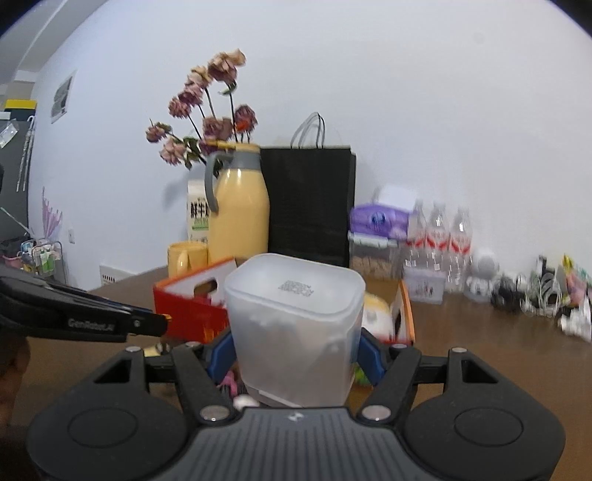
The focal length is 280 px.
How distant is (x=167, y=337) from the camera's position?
0.342 m

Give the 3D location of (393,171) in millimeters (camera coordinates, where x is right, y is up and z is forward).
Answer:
(252, 249, 656)

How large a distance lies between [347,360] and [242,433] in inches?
2.53

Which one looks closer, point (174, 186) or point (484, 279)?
point (484, 279)

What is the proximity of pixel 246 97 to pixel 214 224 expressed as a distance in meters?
0.475

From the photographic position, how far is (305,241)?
0.663 meters

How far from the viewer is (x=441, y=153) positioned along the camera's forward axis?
1.972ft

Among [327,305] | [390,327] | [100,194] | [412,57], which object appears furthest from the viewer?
[100,194]

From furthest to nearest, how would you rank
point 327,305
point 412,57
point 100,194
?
point 100,194, point 412,57, point 327,305

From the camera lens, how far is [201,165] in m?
0.847

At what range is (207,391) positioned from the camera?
64 millimetres

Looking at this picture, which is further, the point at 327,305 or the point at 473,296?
the point at 473,296

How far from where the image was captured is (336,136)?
0.686 meters

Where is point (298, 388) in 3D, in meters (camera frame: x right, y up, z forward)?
(0.001, -0.054, 0.115)

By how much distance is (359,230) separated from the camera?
0.594 metres

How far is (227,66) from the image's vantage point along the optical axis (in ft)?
1.460

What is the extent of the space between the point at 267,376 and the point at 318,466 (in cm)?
8.2

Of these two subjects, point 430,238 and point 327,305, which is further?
point 430,238

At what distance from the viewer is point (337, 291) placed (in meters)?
0.105

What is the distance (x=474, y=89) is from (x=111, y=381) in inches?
34.71

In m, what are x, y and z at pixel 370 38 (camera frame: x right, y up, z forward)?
(0.216, 0.670, 0.576)

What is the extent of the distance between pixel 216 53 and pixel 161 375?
3.512 feet

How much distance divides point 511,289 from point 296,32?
971 millimetres
